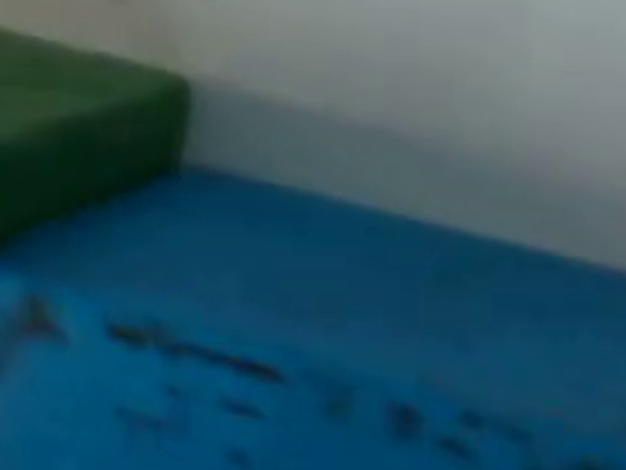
- Give me the depth of the surface at 55,226. Report lengths in m. Round it. Number only.
= 0.11
- does the surface at 600,383 exceed 0.2m in distance from the camera
Yes or no?
= no
- how far away is the surface at 422,118 from the surface at 248,41
Report lengths in m. Round it. Number only.
= 0.02
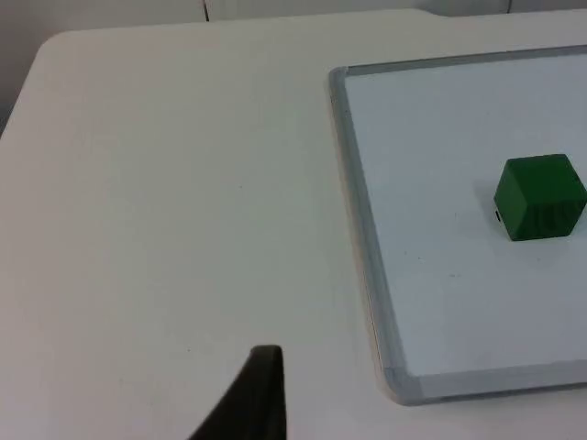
- Give me the depth of the green cube at 541,196. Report lengths in m. Round it. Number only.
= 0.43
- does the surface at 438,366 exceed 0.28m in distance from the camera
Yes or no?
= yes
- how far away is the surface at 13,263 from the green cube at 541,196
Report lengths in m. Round it. Number only.
= 0.44
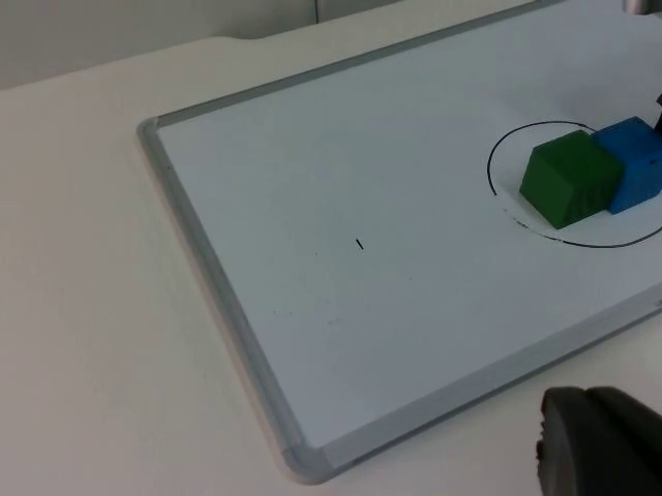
- Give me the depth of the green cube at 568,181. Report lengths in m. Round it. Number only.
= 0.48
- does the surface at 639,135 exceed 0.3m in distance from the camera
Yes or no?
= yes
- how far away is the green cube at 568,181 from the surface at 391,236
Report lengths in m. Round it. Number only.
= 0.14
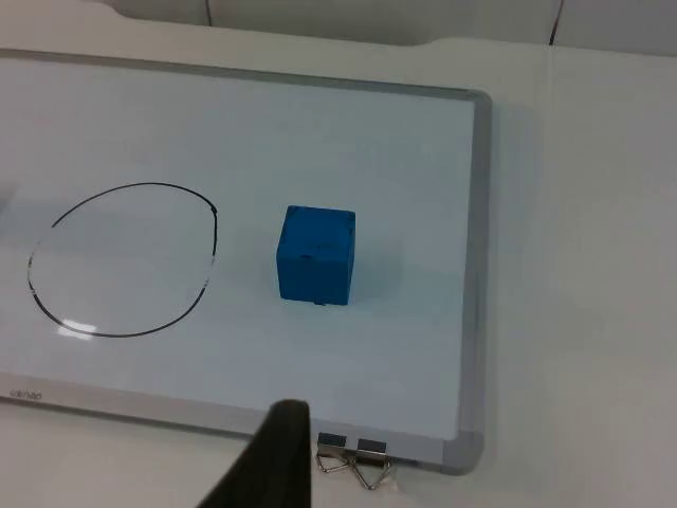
- Give me the depth of the surface at 227,93. Report lengths in m. Round it. Number only.
= 0.64
- does the blue cube at 315,255 exceed 0.2m in distance from the camera
Yes or no?
= yes
- how far away is the blue cube at 315,255 from the surface at 227,93
Report lengths in m. Round it. Number only.
= 0.28
